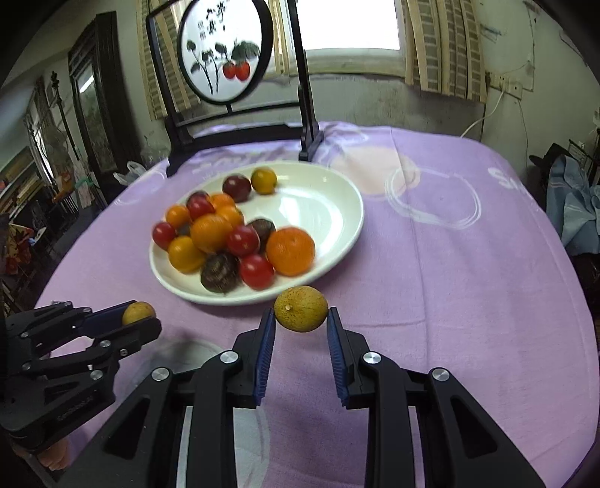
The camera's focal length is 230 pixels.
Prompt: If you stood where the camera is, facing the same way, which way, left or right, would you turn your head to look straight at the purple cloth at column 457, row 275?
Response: Right.

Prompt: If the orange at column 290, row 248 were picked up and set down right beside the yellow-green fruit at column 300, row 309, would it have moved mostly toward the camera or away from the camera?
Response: Toward the camera.

